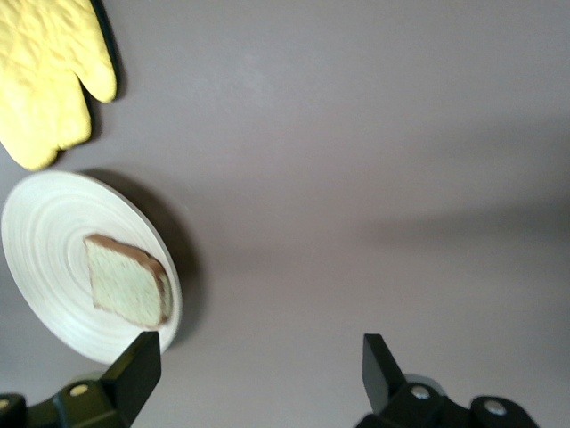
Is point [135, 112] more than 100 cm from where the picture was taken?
Nope

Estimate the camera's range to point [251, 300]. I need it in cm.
Around 45 cm

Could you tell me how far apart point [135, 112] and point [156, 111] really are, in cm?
Around 3 cm

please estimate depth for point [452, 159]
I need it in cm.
Around 33 cm

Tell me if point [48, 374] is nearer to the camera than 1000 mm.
Yep

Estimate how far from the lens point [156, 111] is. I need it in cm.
Around 41 cm

